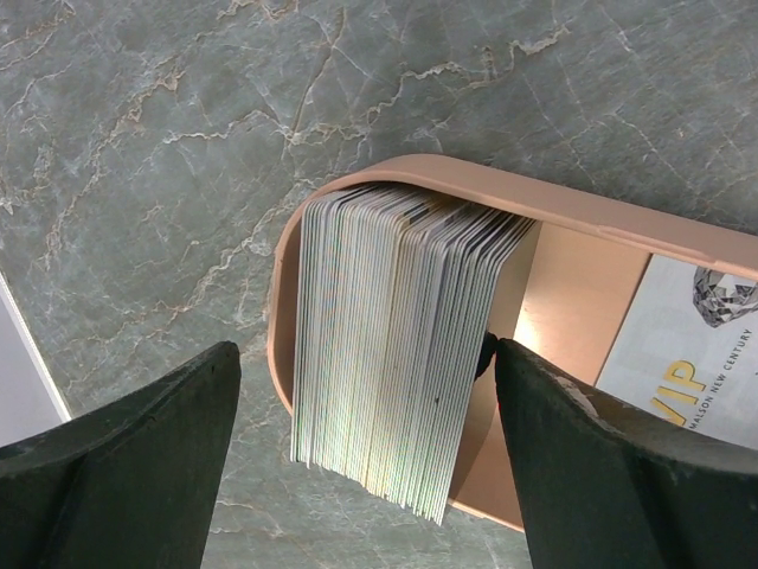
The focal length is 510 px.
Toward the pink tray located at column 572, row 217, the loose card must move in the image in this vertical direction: up.
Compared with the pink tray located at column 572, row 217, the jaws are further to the left in the image.
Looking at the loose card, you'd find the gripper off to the left in this shot.
